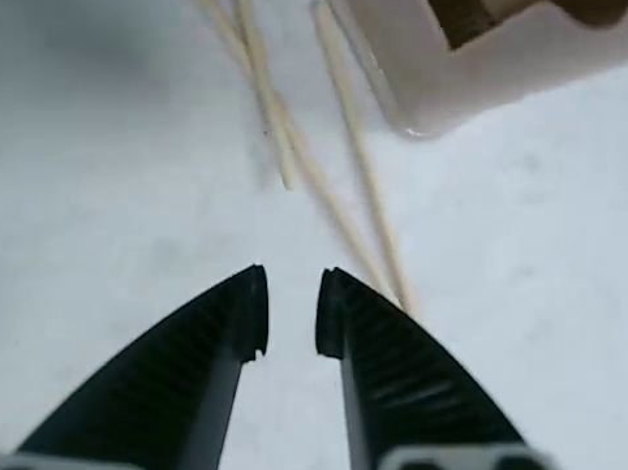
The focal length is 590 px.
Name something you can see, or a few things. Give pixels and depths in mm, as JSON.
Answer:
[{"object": "loose chopsticks", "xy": [274, 120], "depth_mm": 248}, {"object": "basket", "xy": [399, 18], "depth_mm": 222}]

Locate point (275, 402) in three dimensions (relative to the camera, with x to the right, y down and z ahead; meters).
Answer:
(-0.016, 0.068, 0.239)

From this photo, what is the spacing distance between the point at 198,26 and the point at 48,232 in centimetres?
10.2

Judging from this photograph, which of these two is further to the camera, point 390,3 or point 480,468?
point 390,3

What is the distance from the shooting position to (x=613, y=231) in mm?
293

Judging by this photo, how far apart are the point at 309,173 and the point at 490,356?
117mm

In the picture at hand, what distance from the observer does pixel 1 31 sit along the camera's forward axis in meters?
0.217

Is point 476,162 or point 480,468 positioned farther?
point 476,162

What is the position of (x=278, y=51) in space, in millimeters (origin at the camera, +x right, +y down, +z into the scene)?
(-15, -79, 251)

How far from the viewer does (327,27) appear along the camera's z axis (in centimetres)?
25.8

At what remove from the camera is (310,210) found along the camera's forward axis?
25.0cm

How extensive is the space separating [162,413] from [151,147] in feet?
0.519

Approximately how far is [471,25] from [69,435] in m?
0.163

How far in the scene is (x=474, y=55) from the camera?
0.636ft

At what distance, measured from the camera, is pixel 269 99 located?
0.248 m

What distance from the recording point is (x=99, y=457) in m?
0.083

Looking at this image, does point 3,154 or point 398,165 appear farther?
point 398,165

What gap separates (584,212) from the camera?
290 millimetres
